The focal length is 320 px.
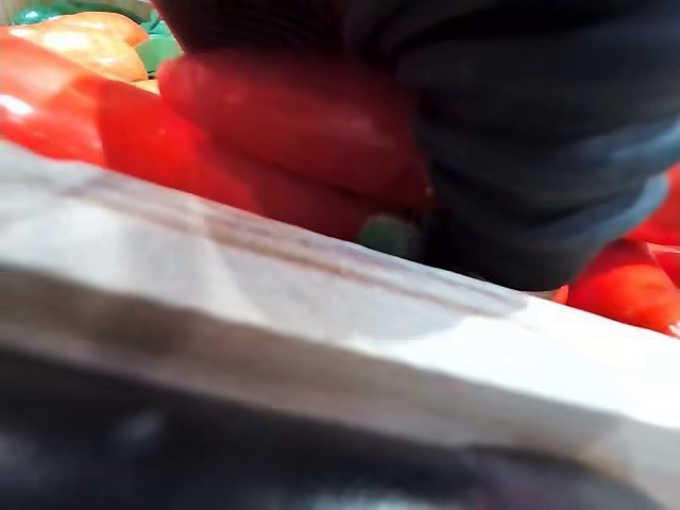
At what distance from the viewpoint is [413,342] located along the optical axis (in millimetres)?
60

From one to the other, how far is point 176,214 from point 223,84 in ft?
0.100

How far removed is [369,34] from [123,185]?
0.191 feet

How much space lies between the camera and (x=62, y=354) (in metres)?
0.049

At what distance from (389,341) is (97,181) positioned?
6.8cm

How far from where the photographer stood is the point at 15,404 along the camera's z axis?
0.146 ft

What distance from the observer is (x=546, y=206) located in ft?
0.200

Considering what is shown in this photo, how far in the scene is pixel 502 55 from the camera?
59 millimetres

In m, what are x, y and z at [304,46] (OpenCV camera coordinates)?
(-0.009, -0.047, 0.068)

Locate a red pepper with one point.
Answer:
(299,129)

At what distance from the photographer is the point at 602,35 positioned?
0.170ft

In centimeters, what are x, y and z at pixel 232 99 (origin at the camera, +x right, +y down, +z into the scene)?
(-2.5, -3.6, 7.0)

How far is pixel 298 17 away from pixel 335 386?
0.234 feet

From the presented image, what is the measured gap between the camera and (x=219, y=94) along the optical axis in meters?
0.070

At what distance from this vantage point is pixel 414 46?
0.057m
